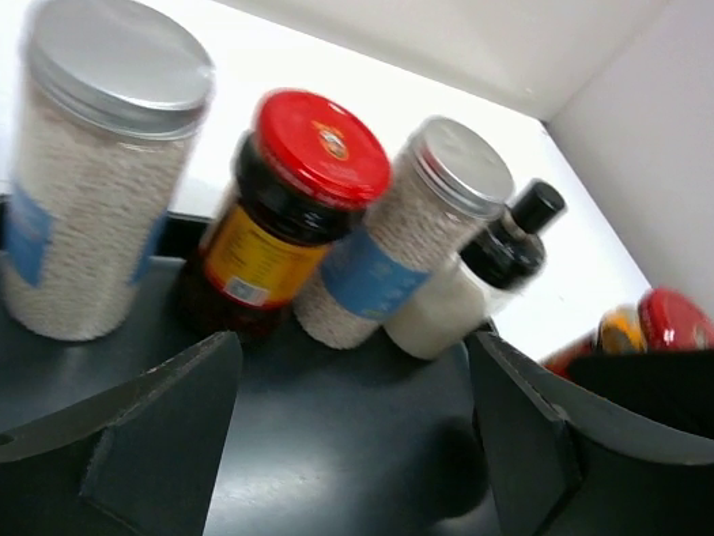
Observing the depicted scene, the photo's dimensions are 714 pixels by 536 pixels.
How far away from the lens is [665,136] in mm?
732

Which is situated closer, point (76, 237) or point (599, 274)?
point (76, 237)

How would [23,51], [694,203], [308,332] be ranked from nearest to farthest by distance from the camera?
[23,51], [308,332], [694,203]

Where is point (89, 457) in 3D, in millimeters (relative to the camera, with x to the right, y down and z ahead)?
(-37, 27, 74)

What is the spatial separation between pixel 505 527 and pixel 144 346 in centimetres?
22.2

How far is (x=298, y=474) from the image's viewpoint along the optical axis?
0.279 metres

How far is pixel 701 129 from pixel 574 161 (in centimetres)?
18.7

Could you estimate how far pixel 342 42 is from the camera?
65.4cm

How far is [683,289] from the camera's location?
0.700 meters

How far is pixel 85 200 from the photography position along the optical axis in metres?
0.191

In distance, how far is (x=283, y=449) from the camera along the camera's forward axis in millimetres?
283

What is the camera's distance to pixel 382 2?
0.620 m

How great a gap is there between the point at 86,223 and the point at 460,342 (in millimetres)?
288

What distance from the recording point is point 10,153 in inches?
12.13

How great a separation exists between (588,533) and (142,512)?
0.234ft

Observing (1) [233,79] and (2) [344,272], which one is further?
(1) [233,79]

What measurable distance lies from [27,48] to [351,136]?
12.7cm

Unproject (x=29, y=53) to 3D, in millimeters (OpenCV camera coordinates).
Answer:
(-99, -65, 163)

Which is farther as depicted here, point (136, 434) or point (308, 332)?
point (308, 332)

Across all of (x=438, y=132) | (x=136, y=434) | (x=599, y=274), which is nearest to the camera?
(x=136, y=434)

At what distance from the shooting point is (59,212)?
195mm

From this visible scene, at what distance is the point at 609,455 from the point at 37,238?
0.704ft

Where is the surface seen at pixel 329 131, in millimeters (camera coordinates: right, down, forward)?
(-12, -61, 238)
